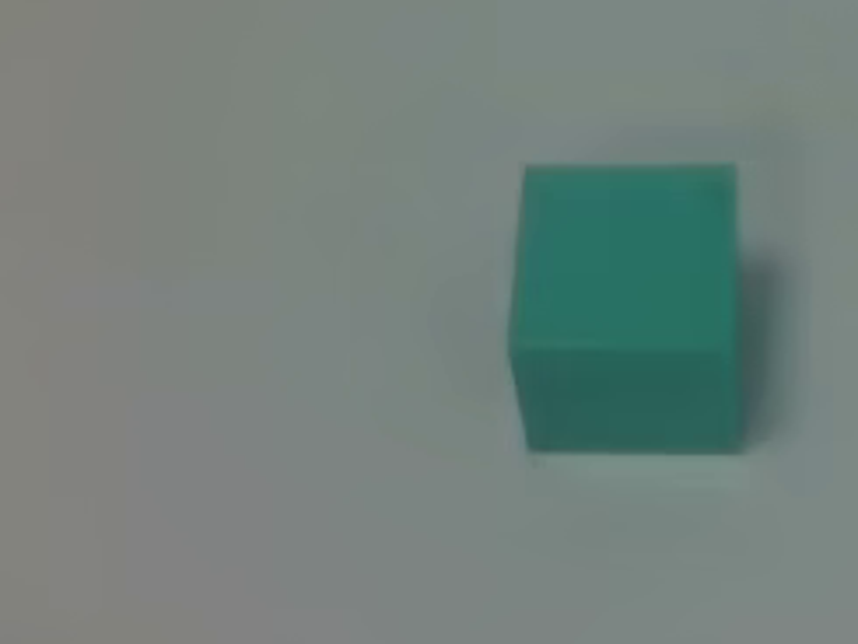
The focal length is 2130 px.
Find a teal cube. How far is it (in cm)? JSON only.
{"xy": [625, 288], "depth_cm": 38.0}
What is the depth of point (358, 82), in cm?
45.1
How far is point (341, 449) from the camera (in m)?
0.396
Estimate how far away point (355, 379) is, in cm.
40.5
